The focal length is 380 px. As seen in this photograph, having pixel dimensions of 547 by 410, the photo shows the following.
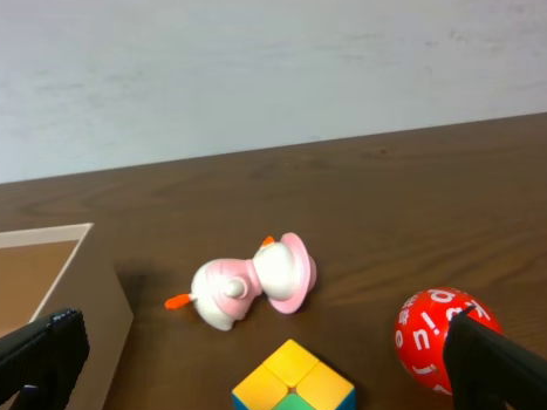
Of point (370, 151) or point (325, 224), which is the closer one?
point (325, 224)

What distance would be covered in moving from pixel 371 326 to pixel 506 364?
241mm

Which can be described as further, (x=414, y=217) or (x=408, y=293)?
(x=414, y=217)

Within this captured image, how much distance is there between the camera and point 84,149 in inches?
23.34

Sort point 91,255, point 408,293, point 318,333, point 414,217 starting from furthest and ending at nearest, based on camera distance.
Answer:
point 414,217 > point 408,293 > point 318,333 > point 91,255

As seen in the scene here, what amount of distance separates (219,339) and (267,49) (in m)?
0.40

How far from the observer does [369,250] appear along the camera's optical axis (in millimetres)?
379

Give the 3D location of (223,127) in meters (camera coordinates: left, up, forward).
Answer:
(0.078, 0.121, 0.590)

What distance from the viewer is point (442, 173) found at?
491 mm

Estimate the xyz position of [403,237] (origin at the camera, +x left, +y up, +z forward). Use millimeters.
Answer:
(-133, -33, 392)

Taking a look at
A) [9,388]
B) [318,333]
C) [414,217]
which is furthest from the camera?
[414,217]

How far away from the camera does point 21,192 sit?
572mm

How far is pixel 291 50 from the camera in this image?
1.778 feet

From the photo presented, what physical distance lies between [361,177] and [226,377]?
1.050ft

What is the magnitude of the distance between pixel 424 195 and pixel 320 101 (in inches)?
8.74

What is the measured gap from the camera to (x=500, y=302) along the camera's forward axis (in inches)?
12.16

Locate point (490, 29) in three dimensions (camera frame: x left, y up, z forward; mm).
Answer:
(-312, 252, 552)

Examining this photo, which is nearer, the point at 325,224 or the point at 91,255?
the point at 91,255

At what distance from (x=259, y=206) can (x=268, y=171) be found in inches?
3.66

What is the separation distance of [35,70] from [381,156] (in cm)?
51.0

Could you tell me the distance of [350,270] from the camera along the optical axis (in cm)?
35.9

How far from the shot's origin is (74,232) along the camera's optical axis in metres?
0.27

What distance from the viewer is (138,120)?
0.57 meters
